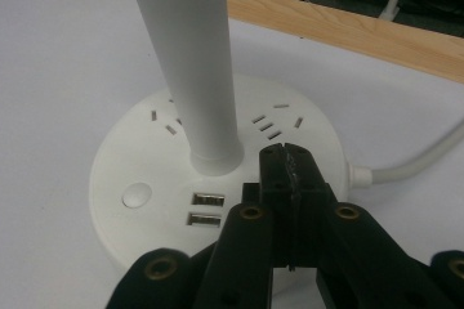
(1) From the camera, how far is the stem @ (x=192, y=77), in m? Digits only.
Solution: 0.08
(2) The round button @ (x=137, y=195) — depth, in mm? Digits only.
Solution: 116
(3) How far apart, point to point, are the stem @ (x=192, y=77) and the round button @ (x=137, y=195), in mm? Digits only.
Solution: 60
